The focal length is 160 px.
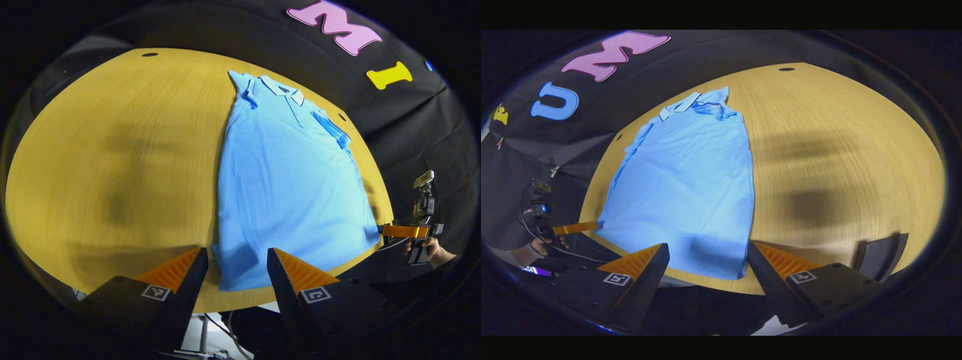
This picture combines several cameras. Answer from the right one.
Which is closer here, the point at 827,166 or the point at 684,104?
the point at 827,166

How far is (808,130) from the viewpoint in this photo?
19.8 cm

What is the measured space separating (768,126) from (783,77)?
19.5 cm

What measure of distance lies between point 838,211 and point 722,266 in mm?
148

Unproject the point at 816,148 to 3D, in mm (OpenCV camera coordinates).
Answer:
(126, -47, 179)

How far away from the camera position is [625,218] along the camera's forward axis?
300mm

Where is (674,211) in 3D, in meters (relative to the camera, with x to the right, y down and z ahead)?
(-0.075, 0.056, 0.241)

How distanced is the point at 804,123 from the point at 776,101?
0.283 ft

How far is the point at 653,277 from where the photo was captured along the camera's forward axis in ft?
0.289

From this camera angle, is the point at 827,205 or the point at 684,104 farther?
the point at 684,104

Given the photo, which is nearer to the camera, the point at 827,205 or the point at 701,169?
the point at 827,205

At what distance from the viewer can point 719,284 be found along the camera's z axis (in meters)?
0.152

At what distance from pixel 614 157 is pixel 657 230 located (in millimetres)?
543

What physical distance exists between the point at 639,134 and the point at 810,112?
0.508m

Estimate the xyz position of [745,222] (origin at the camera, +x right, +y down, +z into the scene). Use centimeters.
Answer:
(2.9, 5.6, 18.0)

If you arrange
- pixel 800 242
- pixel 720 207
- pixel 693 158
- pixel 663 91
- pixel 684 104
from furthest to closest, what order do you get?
pixel 663 91 > pixel 684 104 > pixel 693 158 > pixel 720 207 > pixel 800 242

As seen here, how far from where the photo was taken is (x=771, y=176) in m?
0.196

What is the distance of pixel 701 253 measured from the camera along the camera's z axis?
18.2 centimetres

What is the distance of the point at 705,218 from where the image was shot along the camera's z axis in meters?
0.208

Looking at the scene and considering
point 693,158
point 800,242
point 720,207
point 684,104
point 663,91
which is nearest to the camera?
point 800,242

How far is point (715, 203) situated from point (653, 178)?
175 millimetres

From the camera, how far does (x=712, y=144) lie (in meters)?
0.278

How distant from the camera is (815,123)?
196mm
